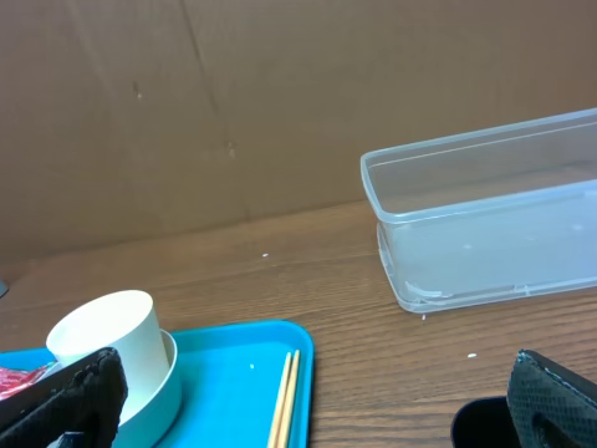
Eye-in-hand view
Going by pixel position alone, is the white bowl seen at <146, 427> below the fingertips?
yes
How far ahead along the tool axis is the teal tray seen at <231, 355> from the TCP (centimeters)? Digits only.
21.6
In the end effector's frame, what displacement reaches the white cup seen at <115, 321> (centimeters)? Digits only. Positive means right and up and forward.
-15.7, -12.9, +17.9
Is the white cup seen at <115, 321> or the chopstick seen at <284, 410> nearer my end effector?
chopstick
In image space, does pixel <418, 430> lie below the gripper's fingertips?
yes
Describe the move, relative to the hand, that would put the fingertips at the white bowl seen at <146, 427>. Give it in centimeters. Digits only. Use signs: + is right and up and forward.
-12.2, -18.2, +12.7
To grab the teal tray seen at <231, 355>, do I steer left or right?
left
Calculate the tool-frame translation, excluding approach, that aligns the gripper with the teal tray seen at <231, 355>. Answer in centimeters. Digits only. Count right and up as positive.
-7.8, -19.6
